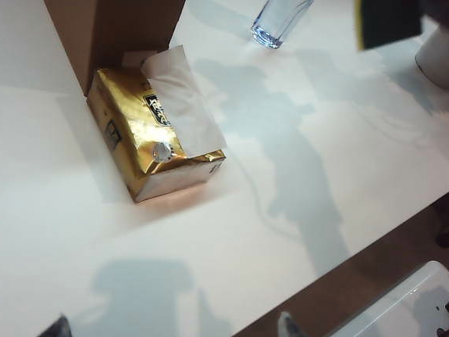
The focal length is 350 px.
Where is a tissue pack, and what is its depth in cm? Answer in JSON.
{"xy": [154, 166], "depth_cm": 34.3}
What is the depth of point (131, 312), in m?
0.328
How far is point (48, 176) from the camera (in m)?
0.355
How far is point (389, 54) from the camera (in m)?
0.801
